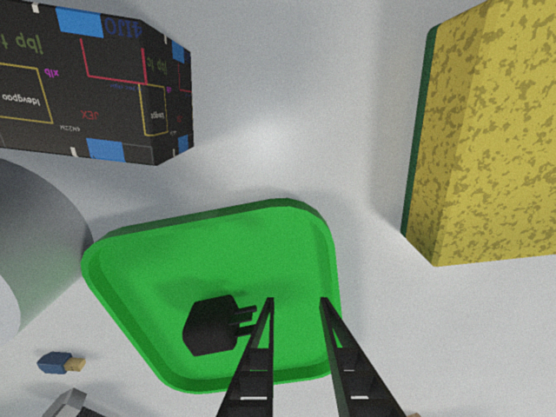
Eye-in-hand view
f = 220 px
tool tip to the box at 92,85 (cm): 11.8
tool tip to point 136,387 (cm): 22.8
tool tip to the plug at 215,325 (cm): 6.1
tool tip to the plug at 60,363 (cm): 22.3
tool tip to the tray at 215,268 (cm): 6.8
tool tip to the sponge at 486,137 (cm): 10.8
